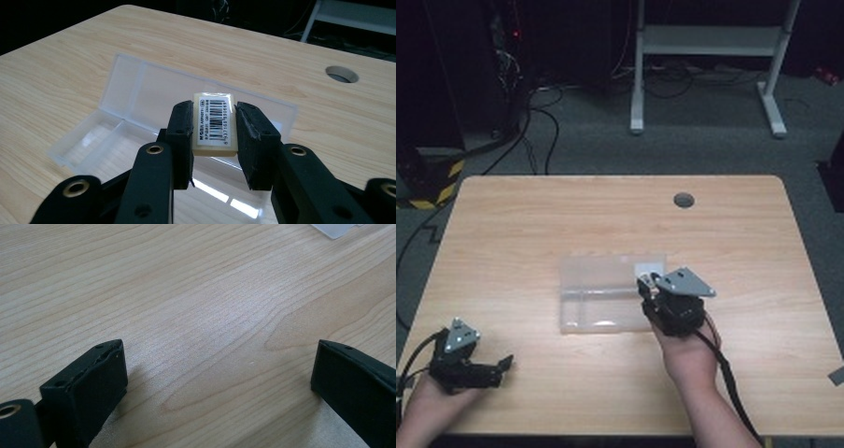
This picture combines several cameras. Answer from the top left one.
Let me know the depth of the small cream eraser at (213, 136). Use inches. 3.8
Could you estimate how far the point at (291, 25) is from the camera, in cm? 165.5
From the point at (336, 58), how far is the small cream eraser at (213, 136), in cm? 38.4
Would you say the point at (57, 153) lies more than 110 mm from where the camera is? yes
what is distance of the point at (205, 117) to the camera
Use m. 0.102
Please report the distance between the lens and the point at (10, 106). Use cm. 27.8
